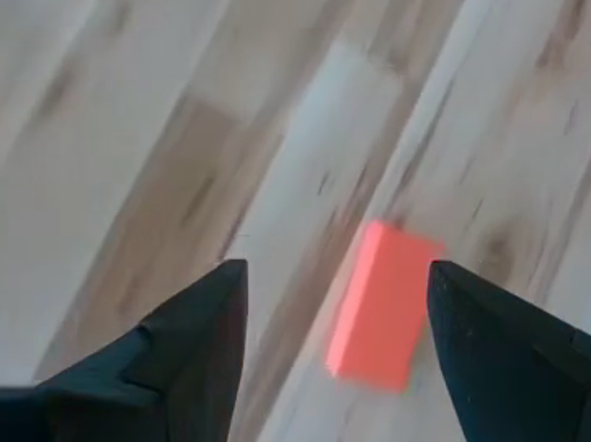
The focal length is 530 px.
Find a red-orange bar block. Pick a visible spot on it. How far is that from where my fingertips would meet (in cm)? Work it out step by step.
Where the fingertips would meet: at (348, 288), depth ≈ 11.0 cm
Red-orange bar block: at (381, 322), depth ≈ 20.4 cm
Ahead = object depth − fingertip depth = 20.4 − 11.0 = 9.4 cm
Right of the fingertips ≈ 2.1 cm
Down from the fingertips ≈ 3.0 cm
Total distance = √(ahead² + right² + down²) = √(9.4² + 2.1² + 3.0²) = 10.1 cm
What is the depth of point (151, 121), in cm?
19.9
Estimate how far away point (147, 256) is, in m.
0.198
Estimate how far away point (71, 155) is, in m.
0.193
